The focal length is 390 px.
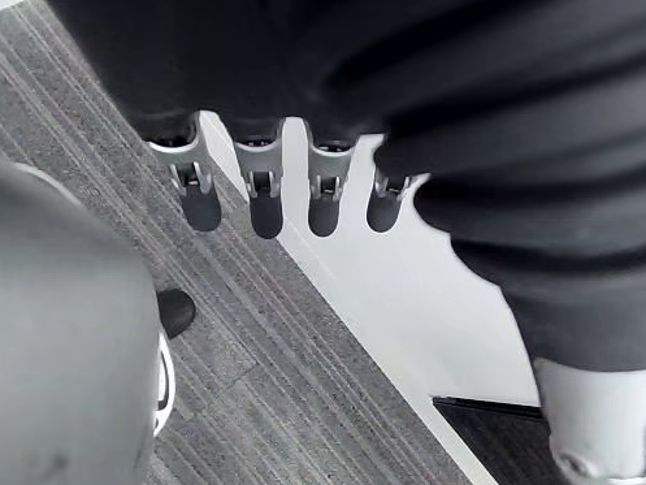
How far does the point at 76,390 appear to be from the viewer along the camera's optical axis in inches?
3.90

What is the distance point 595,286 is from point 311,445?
2.186 ft

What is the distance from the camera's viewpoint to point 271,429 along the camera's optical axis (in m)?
0.64

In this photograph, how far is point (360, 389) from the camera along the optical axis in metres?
0.65

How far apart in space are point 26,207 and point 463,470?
2.381 feet

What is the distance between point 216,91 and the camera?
7.5 centimetres

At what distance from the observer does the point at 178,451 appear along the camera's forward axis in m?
0.64

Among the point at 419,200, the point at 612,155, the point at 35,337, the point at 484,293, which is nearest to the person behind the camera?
the point at 612,155

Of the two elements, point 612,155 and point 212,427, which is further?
point 212,427

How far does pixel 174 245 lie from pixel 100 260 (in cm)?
60.2

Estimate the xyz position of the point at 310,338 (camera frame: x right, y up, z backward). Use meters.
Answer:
(-0.021, -0.163, -0.656)

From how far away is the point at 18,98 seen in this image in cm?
73.3

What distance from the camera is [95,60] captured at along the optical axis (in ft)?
0.26

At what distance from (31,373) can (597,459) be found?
127mm

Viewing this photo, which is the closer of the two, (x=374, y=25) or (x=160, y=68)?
(x=374, y=25)

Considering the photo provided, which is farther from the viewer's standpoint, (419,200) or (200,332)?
(200,332)

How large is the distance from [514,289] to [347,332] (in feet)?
2.01

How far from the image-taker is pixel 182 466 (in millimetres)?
640

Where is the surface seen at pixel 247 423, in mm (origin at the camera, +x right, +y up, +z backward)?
(-124, -299, -641)

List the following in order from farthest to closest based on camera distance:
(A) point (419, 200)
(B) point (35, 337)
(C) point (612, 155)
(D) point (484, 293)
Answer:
(D) point (484, 293), (B) point (35, 337), (A) point (419, 200), (C) point (612, 155)

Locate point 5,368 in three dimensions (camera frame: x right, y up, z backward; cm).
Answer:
(-6.7, -2.7, -8.8)

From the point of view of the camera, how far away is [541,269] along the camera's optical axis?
6.3 cm
